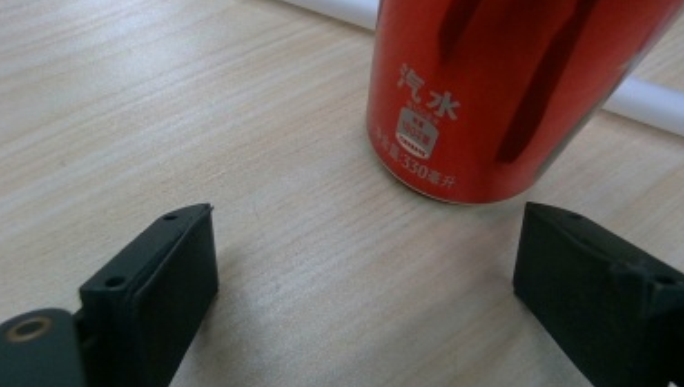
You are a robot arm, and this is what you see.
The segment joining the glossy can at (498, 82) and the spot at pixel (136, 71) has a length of 12.3 cm.
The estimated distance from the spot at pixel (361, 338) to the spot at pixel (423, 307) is 1.8 cm.
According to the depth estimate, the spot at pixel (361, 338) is 9.6 cm from the camera.
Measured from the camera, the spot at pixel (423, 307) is 10.0 cm away.
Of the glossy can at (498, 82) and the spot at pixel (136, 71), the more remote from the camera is the spot at pixel (136, 71).
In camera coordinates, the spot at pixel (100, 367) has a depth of 6.0 cm.
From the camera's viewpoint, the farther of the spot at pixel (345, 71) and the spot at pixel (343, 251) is the spot at pixel (345, 71).
